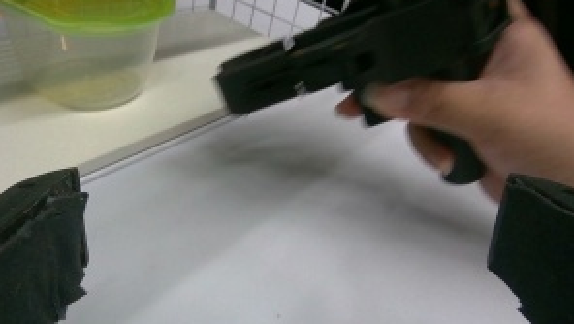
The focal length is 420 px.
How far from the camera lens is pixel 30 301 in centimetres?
6.7

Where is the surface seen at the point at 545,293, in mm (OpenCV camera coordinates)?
(48, 25, 82)

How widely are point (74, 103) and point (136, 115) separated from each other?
0.038m

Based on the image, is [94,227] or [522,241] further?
[94,227]

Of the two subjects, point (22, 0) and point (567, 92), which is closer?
point (567, 92)

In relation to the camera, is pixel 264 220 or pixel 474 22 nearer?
pixel 474 22

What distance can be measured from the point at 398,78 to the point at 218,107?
0.142 m

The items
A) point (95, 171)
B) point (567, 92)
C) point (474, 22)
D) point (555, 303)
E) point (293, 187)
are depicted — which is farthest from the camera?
point (293, 187)

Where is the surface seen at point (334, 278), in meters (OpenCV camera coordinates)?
(0.024, 0.061, 0.220)

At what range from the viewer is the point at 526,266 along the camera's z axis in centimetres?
8.7

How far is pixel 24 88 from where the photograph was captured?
0.258 metres

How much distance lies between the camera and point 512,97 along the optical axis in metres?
0.202

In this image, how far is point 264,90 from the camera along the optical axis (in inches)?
8.53

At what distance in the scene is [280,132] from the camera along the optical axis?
0.320 metres

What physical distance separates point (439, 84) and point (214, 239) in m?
0.135

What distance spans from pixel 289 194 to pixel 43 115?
15.8 cm

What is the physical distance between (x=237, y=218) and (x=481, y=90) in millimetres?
138

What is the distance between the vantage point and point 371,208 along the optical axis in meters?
0.274

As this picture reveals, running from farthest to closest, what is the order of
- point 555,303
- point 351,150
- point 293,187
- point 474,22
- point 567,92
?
point 351,150 > point 293,187 > point 567,92 > point 474,22 > point 555,303

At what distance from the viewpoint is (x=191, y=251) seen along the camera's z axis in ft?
0.687

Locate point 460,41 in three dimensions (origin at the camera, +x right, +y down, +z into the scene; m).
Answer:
(0.074, -0.052, 0.190)

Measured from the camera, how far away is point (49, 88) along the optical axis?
0.814 feet

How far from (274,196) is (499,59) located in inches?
5.45
